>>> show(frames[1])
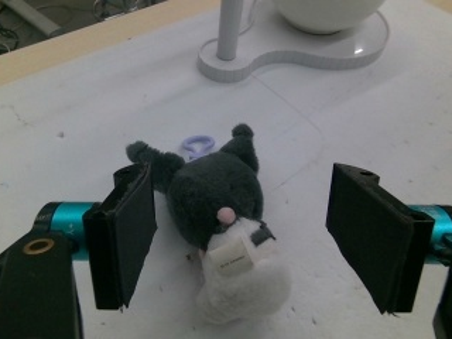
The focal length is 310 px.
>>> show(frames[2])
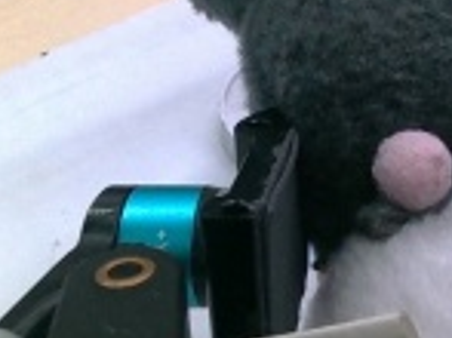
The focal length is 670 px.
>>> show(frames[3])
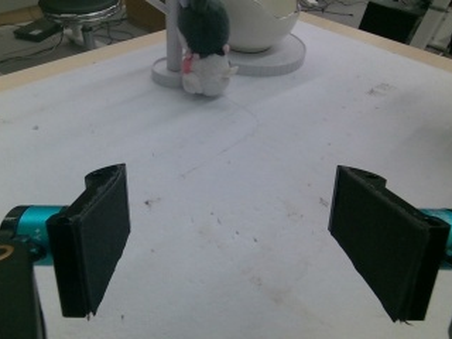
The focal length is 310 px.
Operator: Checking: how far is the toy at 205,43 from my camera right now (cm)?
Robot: 32.2
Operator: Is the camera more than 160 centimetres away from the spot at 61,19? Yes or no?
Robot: No.
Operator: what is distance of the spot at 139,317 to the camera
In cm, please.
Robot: 18.1
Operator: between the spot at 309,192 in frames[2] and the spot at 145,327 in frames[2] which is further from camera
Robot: spot at 309,192 in frames[2]
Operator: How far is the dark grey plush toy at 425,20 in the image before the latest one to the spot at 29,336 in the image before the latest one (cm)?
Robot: 5.7
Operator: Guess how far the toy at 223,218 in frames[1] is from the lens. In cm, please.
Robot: 17.0
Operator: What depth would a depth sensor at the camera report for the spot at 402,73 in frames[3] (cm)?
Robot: 46.5
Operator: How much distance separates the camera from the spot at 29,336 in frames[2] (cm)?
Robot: 7.5
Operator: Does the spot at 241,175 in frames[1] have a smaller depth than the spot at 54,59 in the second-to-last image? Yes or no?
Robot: Yes.
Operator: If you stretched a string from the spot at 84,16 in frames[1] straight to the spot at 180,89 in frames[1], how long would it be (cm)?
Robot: 143.1
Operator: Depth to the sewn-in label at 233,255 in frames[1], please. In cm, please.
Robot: 14.9
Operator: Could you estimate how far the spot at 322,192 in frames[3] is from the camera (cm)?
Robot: 27.3
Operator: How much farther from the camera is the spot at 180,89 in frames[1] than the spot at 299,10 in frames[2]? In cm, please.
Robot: 21.6
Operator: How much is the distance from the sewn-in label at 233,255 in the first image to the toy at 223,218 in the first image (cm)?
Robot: 2.6
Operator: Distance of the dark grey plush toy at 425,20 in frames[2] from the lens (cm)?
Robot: 8.0
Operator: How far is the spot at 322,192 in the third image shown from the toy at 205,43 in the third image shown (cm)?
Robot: 19.3
